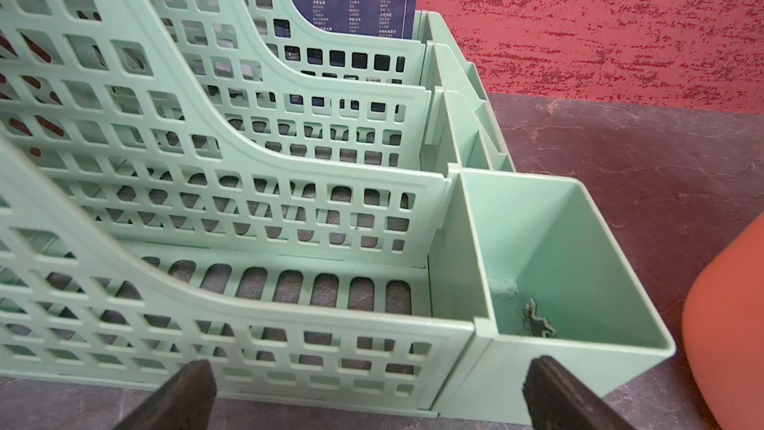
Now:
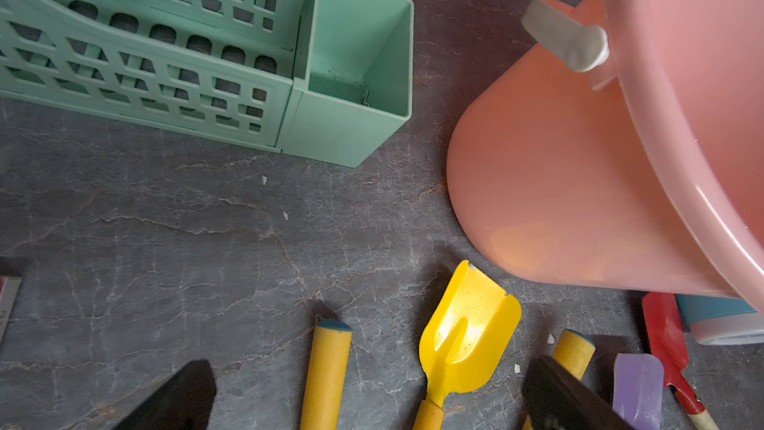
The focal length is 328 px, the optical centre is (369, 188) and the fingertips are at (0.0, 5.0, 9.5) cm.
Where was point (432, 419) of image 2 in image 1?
out of view
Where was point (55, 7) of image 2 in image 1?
[191, 291]
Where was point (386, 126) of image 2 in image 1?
[631, 367]
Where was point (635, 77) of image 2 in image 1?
out of view
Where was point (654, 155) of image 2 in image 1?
out of view
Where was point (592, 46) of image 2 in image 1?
out of view
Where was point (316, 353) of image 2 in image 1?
out of view
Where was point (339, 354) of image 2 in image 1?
out of view
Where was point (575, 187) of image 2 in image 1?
out of view
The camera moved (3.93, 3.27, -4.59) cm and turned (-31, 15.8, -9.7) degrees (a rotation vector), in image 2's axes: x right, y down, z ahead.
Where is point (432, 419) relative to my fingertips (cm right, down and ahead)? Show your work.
In image 1: out of view, so can't triangulate
Estimated depth ~ 23.2 cm
Right of the camera ~ 4.5 cm
Down from the camera ~ 15.3 cm
Offset = (right, down, depth) - fingertips = (4.5, 15.3, 23.2) - (0.0, 5.0, 9.5) = (4.5, 10.3, 13.7) cm
Is that point where the fingertips would close? no
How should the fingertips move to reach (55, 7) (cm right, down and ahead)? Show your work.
In image 1: (191, 291)
Lens distortion: small, but non-square pixels can throw off triangulation
Estimated depth ~ 13.1 cm
Right of the camera ~ -12.6 cm
Down from the camera ~ -6.8 cm
Offset = (right, down, depth) - fingertips = (-12.6, -6.8, 13.1) - (0.0, 5.0, 9.5) = (-12.6, -11.8, 3.6) cm
Is that point where the fingertips would close? no
